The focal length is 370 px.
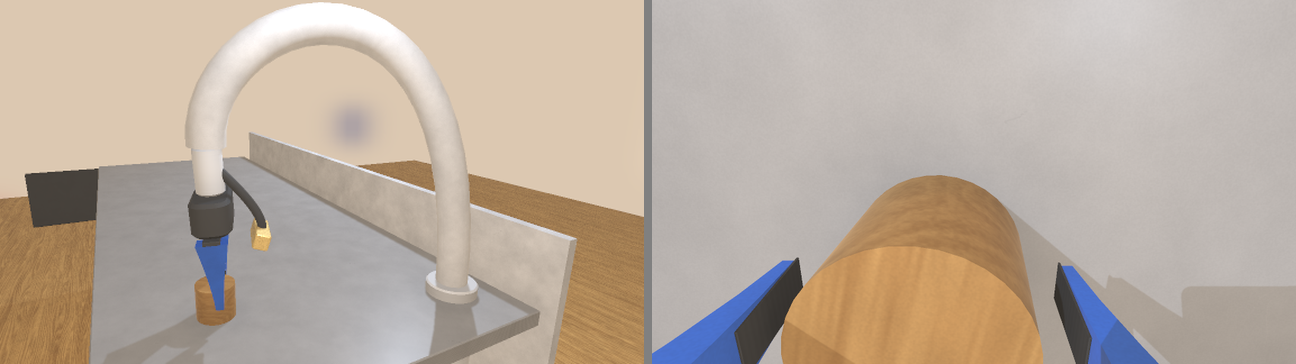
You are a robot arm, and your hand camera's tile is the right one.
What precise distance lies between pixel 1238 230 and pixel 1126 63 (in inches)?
2.87

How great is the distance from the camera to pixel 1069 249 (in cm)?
13.7

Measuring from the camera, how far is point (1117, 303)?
0.468 ft

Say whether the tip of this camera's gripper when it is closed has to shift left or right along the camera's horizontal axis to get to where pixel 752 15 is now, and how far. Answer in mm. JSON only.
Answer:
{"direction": "left", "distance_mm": 57}

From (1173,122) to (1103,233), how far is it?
45 mm

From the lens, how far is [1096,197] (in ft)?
0.43

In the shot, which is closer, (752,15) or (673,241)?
(752,15)

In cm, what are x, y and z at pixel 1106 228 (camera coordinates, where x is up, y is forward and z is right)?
(-1.7, 13.4, 4.8)

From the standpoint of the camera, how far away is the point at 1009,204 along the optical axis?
13.2 centimetres

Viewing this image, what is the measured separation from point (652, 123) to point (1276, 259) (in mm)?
226

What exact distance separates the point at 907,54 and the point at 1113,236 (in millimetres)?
95

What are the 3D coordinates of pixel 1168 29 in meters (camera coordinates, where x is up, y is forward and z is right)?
(0.047, 0.114, 0.060)

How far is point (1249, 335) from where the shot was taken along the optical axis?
0.14 m

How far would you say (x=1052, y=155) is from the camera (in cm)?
12.7

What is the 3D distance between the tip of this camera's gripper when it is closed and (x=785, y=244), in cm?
6.7

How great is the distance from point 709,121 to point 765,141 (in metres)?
0.02

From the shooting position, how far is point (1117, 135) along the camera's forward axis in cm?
12.4

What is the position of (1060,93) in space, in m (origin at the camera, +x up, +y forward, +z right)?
(0.029, 0.120, 0.028)

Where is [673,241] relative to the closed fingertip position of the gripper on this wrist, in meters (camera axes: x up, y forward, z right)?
(0.005, 0.035, -0.101)

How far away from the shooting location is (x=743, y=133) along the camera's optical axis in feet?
0.42

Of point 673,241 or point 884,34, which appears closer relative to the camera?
point 884,34

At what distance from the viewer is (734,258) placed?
0.14 m

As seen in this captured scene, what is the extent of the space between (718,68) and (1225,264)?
189 mm
